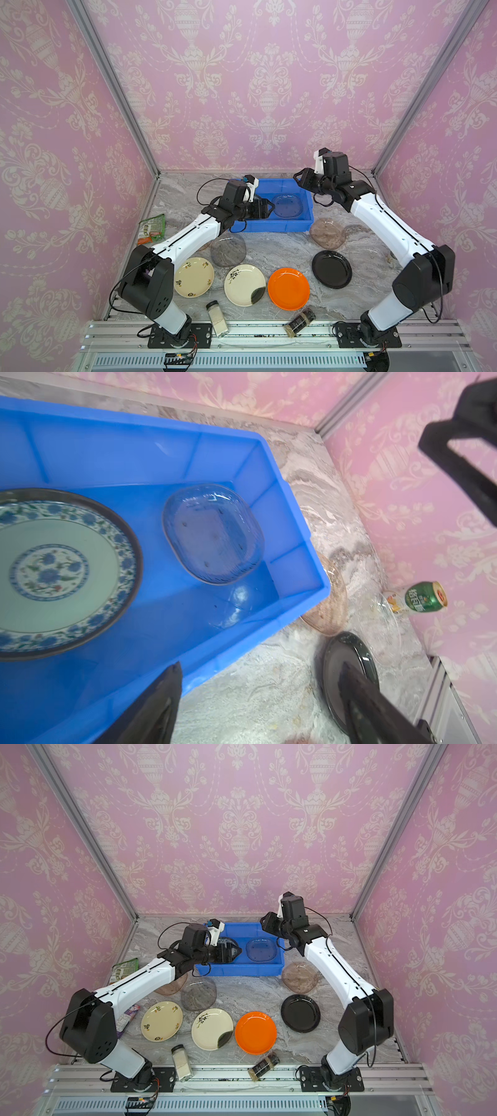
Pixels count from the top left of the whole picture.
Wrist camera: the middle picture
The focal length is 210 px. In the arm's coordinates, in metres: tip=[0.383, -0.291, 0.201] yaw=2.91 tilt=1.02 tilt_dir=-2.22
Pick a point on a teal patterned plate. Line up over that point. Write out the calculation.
Teal patterned plate: at (45, 571)
Spot straight below the gripper: (195, 668)
Offset right in the image ≈ -0.124 m
Offset up in the image ≈ 0.078 m
Image right, in the arm's axes = (cos(yaw), sin(yaw)) = (cos(2.91), sin(2.91)) = (-0.973, 0.230)
Image up, in the arm's axes = (-sin(yaw), cos(yaw)) = (-0.230, -0.973)
Move = offset right × image right + offset up × image up = -0.124 × (-0.973, 0.230) + 0.078 × (-0.230, -0.973) = (0.103, -0.104) m
Target = tip + move = (0.383, -0.291) + (0.103, -0.104) = (0.486, -0.395) m
Distance to move = √(0.103² + (-0.104)²) = 0.146 m
Lined up already (within 0.02 m)? 0.146 ≥ 0.02, so no
